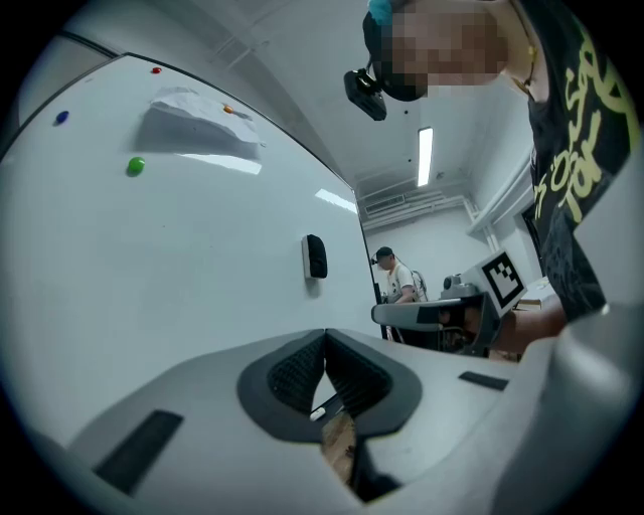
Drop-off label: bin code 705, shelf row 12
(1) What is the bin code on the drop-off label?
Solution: The bin code is 705.
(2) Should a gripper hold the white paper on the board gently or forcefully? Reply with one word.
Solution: Gently
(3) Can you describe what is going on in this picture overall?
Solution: A gripper is held in front of a large white board in a bright indoor room. A person in a dark shirt with yellow lettering stands close by on the right, wearing a head-mounted device. Another person in a cap is further back.
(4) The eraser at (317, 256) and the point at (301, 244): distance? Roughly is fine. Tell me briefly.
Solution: Close to 5cm.
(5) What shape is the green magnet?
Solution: The green magnet is round.
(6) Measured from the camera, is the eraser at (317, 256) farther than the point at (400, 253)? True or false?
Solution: False
